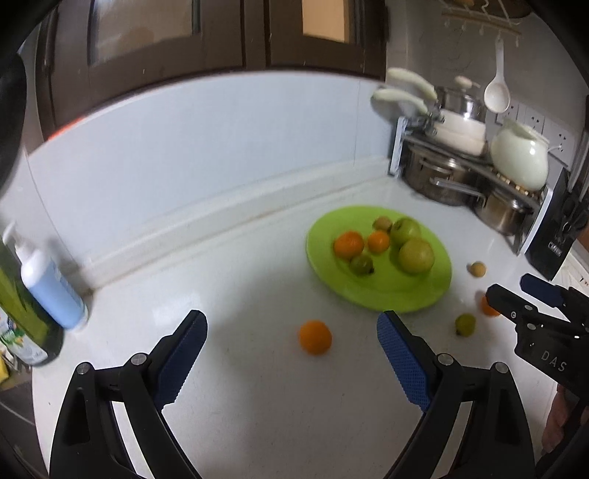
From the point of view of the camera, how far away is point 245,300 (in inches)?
10.66

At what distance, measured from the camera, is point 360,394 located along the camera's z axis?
0.180 m

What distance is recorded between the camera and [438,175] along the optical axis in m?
0.408

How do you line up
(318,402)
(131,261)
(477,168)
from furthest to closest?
1. (477,168)
2. (131,261)
3. (318,402)

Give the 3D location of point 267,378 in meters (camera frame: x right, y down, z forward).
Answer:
(-0.025, 0.127, 0.198)

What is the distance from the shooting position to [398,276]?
0.939ft

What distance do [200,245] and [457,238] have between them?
47.4cm

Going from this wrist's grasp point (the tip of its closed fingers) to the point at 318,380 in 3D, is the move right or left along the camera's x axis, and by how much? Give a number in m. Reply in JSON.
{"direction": "right", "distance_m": 0.026}

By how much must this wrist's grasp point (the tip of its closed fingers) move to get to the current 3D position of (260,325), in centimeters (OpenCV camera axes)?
(-3.6, 5.0, 11.5)

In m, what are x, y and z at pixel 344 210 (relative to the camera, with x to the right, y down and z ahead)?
(0.091, -0.069, 0.381)

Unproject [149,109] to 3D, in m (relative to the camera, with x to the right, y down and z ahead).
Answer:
(-0.187, -0.185, 0.210)

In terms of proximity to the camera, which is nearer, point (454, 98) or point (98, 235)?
point (98, 235)

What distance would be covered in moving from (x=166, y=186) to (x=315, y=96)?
0.293 m

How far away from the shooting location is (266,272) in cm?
30.6

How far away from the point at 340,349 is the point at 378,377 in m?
0.053

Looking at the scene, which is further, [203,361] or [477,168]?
[477,168]

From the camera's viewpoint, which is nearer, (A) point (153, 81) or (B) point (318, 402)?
(B) point (318, 402)

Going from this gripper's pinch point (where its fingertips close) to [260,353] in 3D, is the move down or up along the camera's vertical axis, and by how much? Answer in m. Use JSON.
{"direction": "down", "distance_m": 0.073}

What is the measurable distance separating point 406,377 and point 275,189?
0.367 meters

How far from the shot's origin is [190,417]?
15.9 cm

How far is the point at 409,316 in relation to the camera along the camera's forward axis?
244 mm

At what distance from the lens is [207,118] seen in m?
0.267

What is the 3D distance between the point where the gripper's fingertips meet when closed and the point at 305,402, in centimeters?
11.9

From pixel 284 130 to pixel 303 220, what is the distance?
0.162 m

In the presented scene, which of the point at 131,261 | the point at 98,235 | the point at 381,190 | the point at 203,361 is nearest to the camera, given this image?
the point at 203,361

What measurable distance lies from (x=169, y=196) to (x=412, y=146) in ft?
1.700

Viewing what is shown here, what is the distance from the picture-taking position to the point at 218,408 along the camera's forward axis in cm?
17.0
